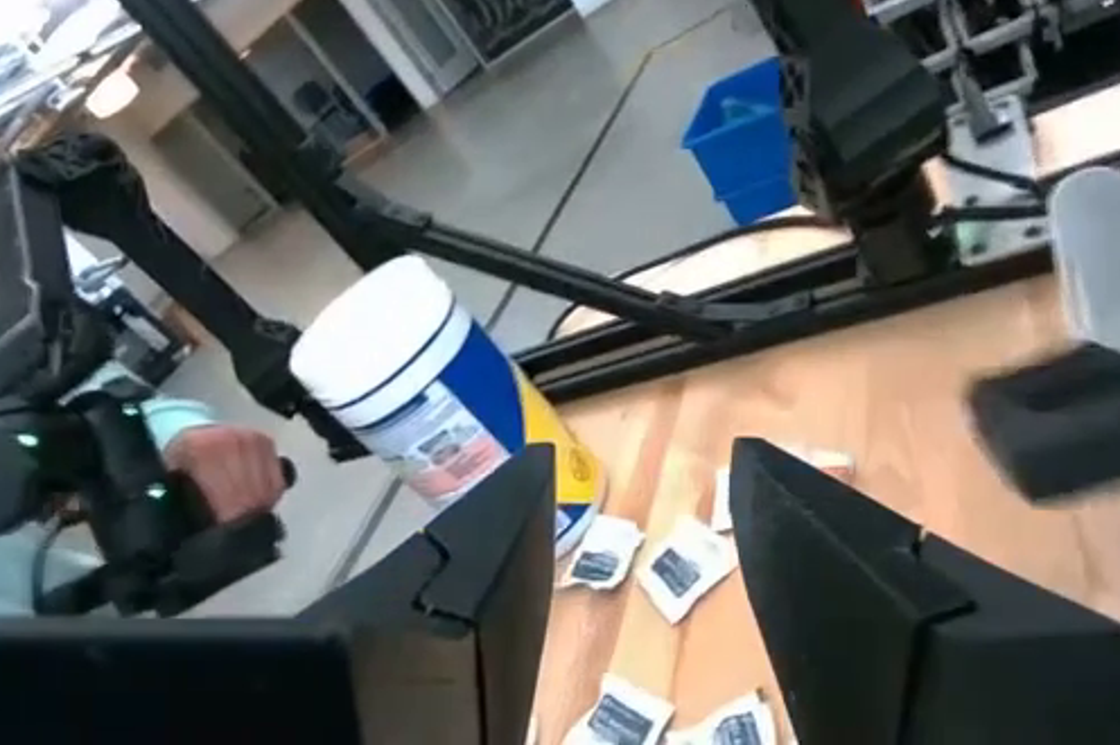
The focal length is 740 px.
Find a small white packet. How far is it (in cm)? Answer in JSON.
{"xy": [689, 563], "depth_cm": 42.6}
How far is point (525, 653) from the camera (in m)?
0.078
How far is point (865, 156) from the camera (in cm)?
40.9
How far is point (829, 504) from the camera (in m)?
0.081
